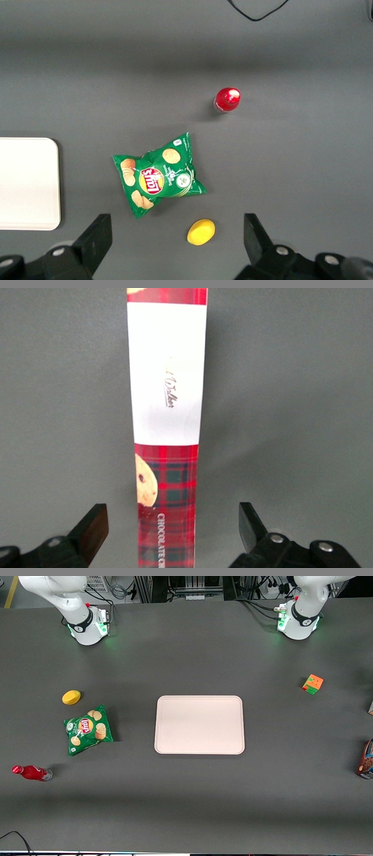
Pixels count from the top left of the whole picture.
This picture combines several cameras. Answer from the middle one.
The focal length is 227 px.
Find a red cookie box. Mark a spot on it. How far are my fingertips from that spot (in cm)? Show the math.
Where the fingertips would meet: pixel (171, 503), depth: about 16.3 cm
Red cookie box: pixel (168, 434), depth: about 13.3 cm
Forward = object depth - fingertip depth = 13.3 - 16.3 = -3.0 cm
Right of the fingertips: about 0.1 cm
Down from the fingertips: about -5.1 cm
Total distance = sqrt(forward^2 + right^2 + down^2) = sqrt((-3.0)^2 + 0.1^2 + (-5.1)^2) = 5.9 cm
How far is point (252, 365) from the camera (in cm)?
20.2
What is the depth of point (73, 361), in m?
0.200
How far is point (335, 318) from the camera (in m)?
0.192
